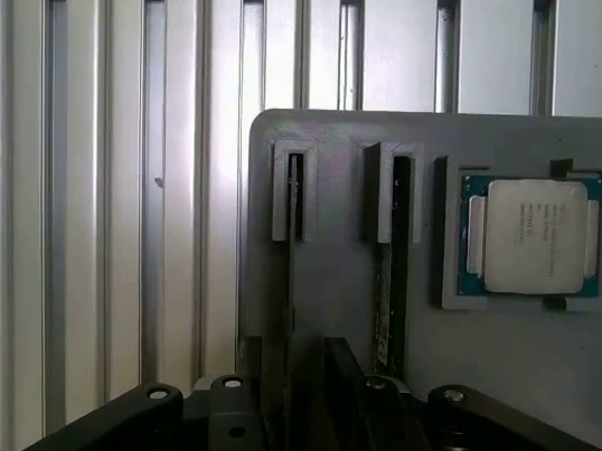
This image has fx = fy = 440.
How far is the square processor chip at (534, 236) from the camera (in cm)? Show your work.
True size: about 5.2 cm
Endpoints: (460, 235), (597, 237)
Apparent size = sqrt((597 - 460)^2 + (237 - 235)^2) = 137 px
Distance from the camera = focal length * true size / apparent size = 440 * 5.2 / 137 = 16.7 cm
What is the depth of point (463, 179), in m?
0.16
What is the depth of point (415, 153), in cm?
14.9
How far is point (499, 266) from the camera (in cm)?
16.1
